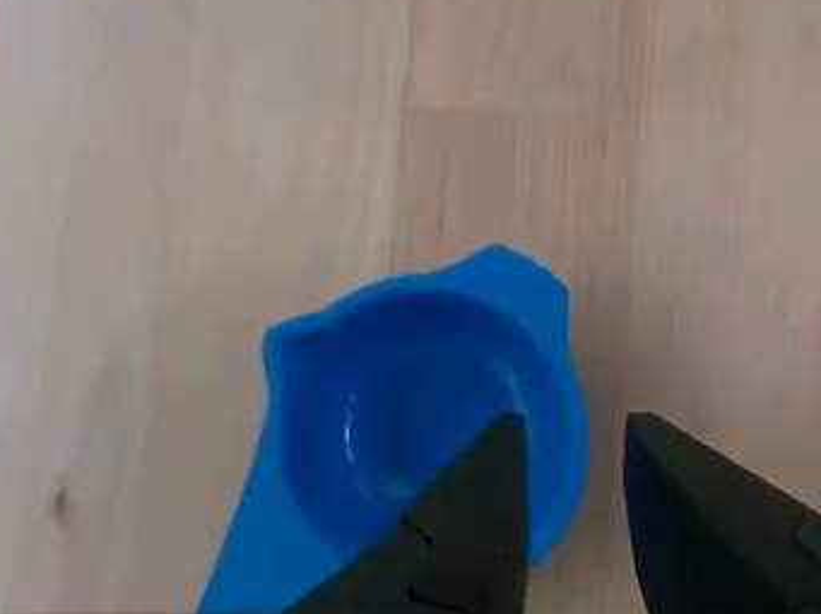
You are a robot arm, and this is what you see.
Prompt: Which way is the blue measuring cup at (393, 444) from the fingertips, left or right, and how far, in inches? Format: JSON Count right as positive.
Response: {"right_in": -1.3}

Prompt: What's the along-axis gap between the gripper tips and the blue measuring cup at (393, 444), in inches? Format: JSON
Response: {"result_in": 1.3}

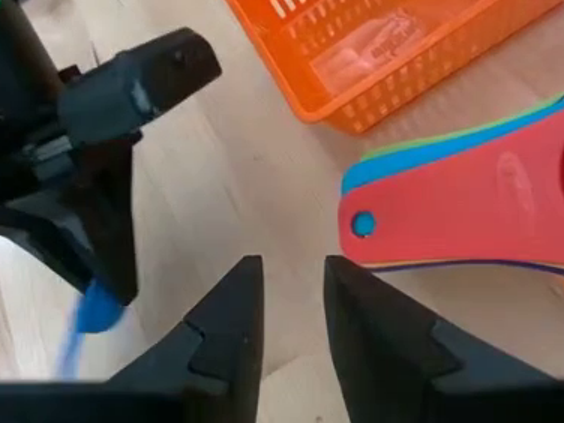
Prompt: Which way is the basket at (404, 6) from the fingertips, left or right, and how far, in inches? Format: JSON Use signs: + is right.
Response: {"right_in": 2.8}

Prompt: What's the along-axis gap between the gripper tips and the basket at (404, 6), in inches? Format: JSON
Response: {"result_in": 7.4}

